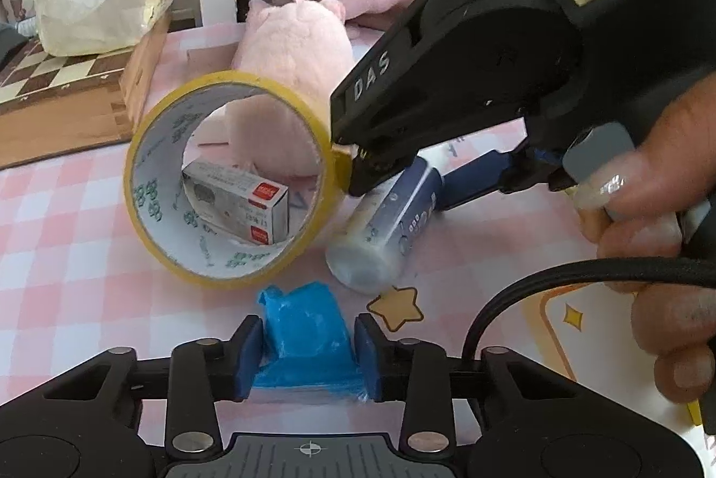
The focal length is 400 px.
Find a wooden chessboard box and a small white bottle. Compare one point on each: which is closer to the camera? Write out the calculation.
Wooden chessboard box: pixel (43, 107), depth ≈ 21.6 cm
Small white bottle: pixel (366, 255), depth ≈ 15.9 cm
Comparison: 15.9 < 21.6
Closer: small white bottle
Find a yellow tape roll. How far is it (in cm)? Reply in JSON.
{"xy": [202, 255], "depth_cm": 17.0}
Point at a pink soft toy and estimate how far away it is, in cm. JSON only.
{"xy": [298, 43], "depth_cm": 17.6}
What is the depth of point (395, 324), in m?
0.171
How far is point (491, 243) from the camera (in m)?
0.202
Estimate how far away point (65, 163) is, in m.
0.240
